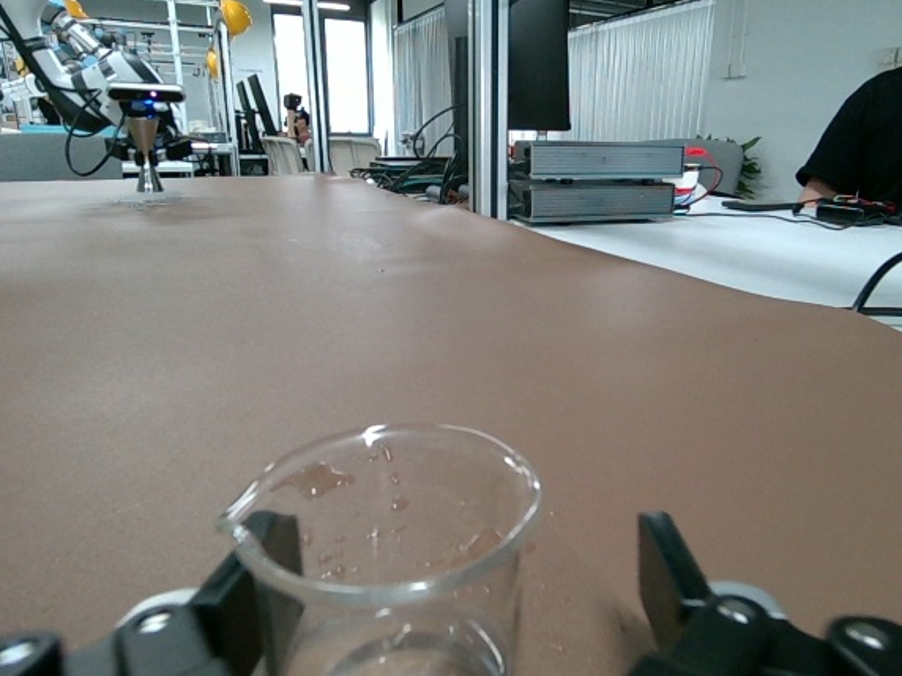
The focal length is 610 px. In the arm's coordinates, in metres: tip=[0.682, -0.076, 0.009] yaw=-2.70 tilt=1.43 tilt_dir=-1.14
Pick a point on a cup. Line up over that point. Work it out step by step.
Cup: at (387, 542)
Where the gripper would land: (468, 560)
Offset right in the image ≈ -0.022 m
Offset up in the image ≈ -0.002 m
Image right, in the arm's axes = (cos(yaw), sin(yaw)) = (cos(-2.70), sin(-2.70)) = (-0.904, -0.427)
Image up, in the arm's axes = (-sin(yaw), cos(yaw)) = (0.427, -0.904)
Move = offset right * image right + offset up * image up = -0.022 * (-0.904, -0.427) + (-0.002) * (0.427, -0.904) = (0.019, 0.011) m
Goal = tip + move = (0.682, -0.076) + (0.019, 0.011) = (0.701, -0.065) m
Distance to move = sqrt(0.019^2 + 0.011^2) = 0.022 m
Lined up already (within 0.02 m)? 0.022 >= 0.02, so no
